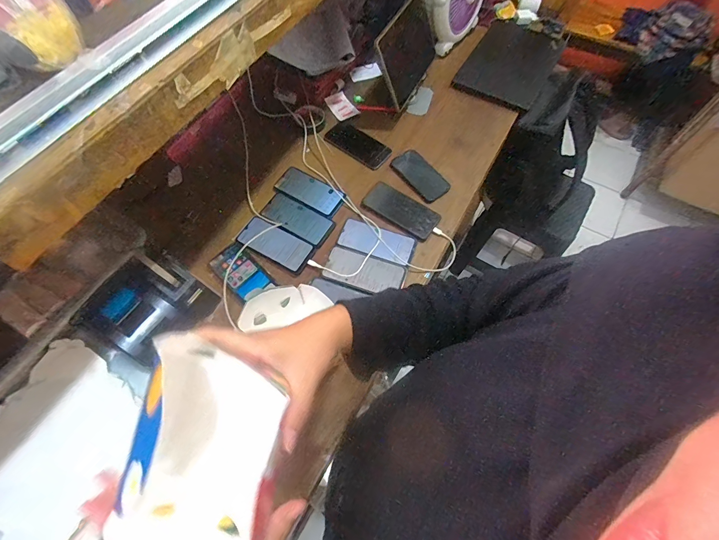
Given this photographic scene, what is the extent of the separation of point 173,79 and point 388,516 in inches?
20.70

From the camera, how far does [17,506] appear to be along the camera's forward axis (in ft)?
1.724

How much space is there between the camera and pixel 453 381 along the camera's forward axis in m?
0.367

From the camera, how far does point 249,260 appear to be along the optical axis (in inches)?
29.03

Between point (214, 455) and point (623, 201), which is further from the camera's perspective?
point (623, 201)

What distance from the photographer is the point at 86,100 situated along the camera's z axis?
387mm

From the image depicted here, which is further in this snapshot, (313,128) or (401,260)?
(313,128)

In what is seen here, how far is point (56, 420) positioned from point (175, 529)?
1.663 feet

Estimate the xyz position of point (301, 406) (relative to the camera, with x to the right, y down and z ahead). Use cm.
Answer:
(-4.7, 11.1, 28.8)

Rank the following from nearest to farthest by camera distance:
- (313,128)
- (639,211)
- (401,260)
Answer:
(401,260) → (313,128) → (639,211)

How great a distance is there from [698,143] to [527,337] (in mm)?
1472

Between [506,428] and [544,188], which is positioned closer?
[506,428]

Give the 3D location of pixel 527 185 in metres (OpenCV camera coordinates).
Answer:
(0.526, -0.264, 1.117)

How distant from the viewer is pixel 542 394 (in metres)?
0.335

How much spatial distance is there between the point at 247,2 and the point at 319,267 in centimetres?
44.0

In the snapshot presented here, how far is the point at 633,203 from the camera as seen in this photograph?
63.03 inches

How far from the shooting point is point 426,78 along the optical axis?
919mm

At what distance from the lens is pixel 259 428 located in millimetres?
325

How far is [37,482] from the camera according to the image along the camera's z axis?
542mm

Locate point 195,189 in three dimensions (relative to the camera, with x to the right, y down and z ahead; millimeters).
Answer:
(-348, -170, 755)

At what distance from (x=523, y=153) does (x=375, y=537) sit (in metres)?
1.029

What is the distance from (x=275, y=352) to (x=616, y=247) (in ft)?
0.913

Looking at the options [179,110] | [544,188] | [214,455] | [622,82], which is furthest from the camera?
[622,82]
